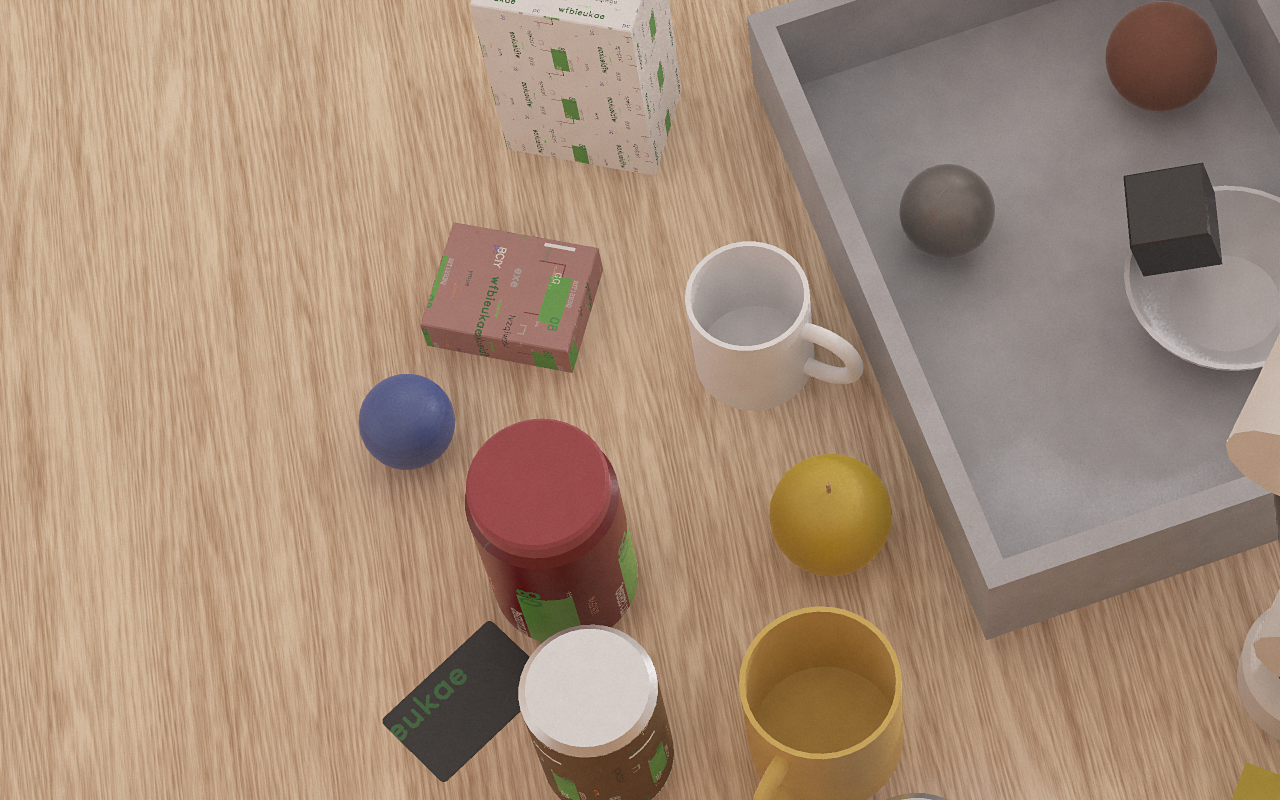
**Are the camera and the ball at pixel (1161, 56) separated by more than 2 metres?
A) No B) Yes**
A)

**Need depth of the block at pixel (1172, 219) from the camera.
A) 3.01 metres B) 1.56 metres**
B)

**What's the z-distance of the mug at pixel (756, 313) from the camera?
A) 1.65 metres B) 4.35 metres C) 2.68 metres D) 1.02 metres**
A)

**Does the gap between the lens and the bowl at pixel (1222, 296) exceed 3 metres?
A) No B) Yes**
A)

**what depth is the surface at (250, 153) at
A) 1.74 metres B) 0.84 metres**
A)

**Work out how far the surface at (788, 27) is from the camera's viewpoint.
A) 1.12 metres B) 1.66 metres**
B)

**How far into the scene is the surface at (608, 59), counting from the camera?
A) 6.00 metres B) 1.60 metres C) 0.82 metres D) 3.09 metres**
B)

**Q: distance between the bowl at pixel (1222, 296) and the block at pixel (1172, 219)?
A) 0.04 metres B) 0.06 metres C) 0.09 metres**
C)

